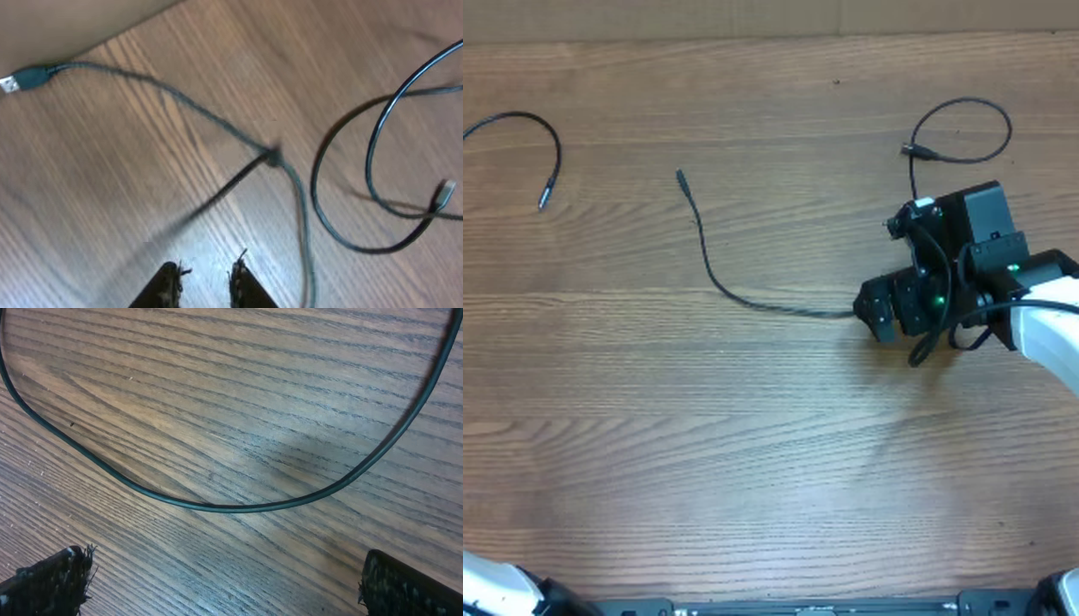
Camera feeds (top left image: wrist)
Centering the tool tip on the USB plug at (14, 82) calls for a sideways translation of 17.1 centimetres left.
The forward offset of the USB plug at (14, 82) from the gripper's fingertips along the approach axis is 20.3 centimetres.
